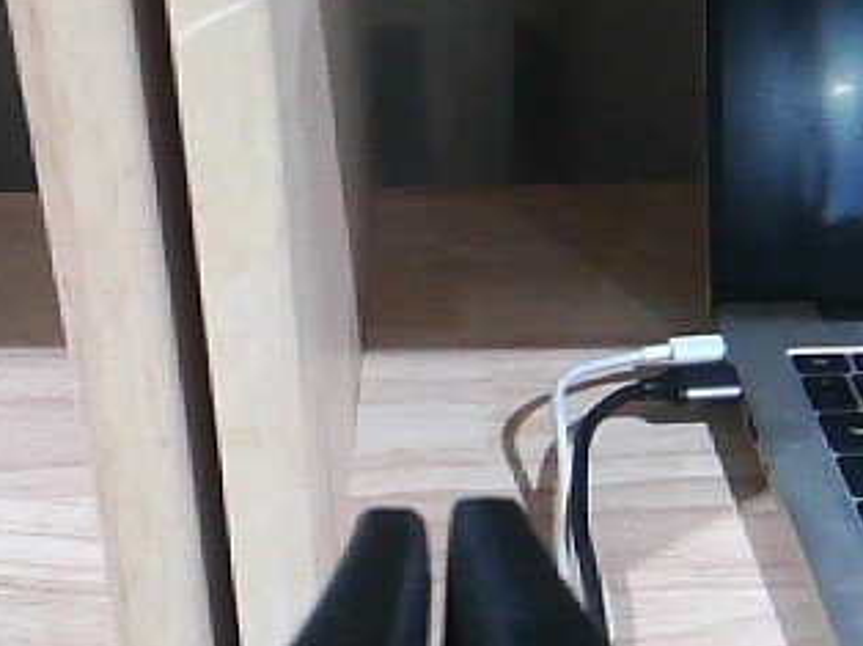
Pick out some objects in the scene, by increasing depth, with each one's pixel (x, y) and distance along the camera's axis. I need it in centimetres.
1. black cable: [691, 383], 40.7 cm
2. white usb cable: [704, 347], 42.2 cm

